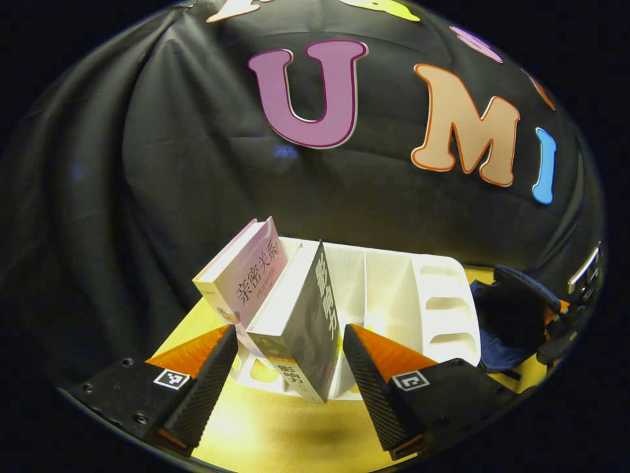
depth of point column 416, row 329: 241 millimetres
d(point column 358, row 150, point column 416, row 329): 407 millimetres
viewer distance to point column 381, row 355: 97 millimetres
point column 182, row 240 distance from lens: 568 millimetres
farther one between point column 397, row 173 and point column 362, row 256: point column 397, row 173
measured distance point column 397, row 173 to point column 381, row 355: 450 millimetres
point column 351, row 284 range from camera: 375 millimetres
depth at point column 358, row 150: 427 millimetres
